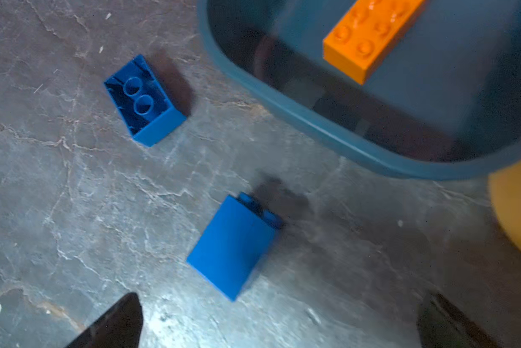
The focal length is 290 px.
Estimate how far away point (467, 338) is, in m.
0.070
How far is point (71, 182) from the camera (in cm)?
20.3
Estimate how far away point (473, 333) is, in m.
0.071
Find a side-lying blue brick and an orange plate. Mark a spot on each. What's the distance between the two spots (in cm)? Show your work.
Side-lying blue brick: at (231, 246), depth ≈ 14.4 cm
Orange plate: at (375, 22), depth ≈ 16.8 cm
Difference in the image plane ≈ 14.2 cm
Depth difference = 16.8 - 14.4 = 2.4 cm
Total distance = √(difference in the image plane² + depth difference²) = √(14.2² + 2.4²) = 14.4 cm
